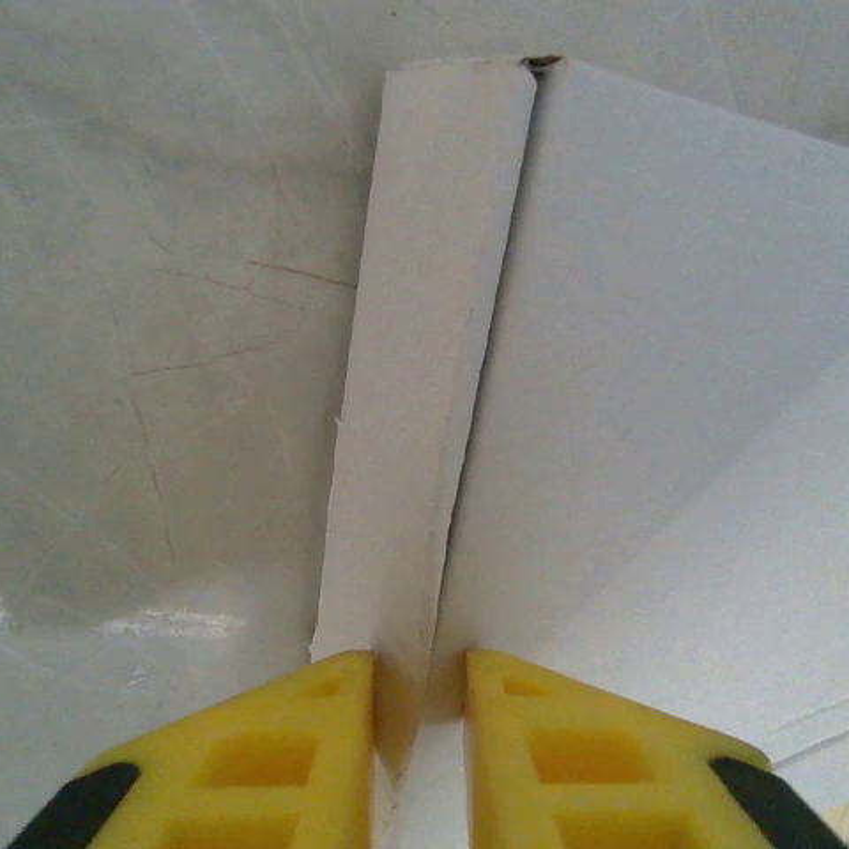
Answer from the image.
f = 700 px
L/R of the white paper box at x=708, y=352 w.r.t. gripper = right
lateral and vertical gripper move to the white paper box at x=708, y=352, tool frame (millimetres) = right: 36; up: 43
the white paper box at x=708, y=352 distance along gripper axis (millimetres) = 14
